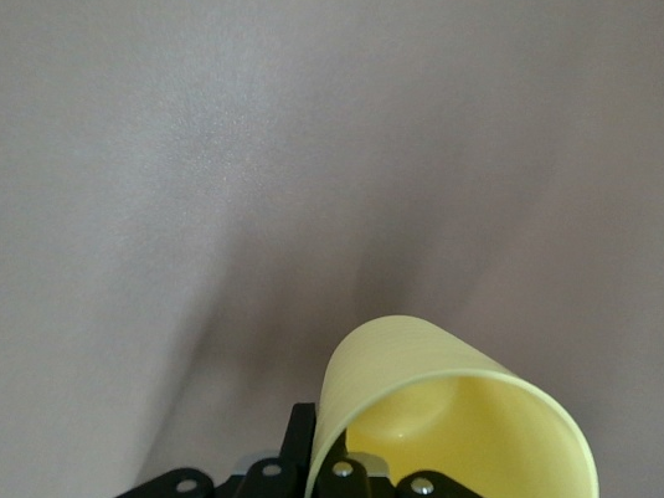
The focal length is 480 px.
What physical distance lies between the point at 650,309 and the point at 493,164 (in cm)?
12.1

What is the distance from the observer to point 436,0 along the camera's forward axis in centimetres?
21.2

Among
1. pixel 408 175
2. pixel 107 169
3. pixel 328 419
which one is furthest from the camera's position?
pixel 408 175

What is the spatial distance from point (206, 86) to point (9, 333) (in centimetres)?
13.1

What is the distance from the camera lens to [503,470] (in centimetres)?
16.2

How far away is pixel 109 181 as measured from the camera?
0.658 feet

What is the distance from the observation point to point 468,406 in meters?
0.19

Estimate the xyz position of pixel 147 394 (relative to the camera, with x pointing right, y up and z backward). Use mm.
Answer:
(-81, -64, -213)

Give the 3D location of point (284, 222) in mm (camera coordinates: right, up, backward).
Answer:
(-21, 12, -214)

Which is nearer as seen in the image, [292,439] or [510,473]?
[292,439]

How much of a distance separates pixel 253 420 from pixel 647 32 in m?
0.27

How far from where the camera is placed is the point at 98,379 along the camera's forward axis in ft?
0.69

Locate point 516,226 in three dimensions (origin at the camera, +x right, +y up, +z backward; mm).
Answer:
(90, 11, -231)

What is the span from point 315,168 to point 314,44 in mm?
53

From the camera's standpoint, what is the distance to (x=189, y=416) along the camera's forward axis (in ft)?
0.71

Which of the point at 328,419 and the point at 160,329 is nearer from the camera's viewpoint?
the point at 328,419

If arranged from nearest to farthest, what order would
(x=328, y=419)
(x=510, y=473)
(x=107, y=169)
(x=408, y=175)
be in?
1. (x=328, y=419)
2. (x=510, y=473)
3. (x=107, y=169)
4. (x=408, y=175)

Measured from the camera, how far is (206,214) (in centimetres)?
20.8

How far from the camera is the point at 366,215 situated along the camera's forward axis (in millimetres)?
219

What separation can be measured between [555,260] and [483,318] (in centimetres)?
4.7

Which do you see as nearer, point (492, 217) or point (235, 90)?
point (235, 90)

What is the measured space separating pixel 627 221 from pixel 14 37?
0.944ft

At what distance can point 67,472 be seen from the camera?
0.695ft
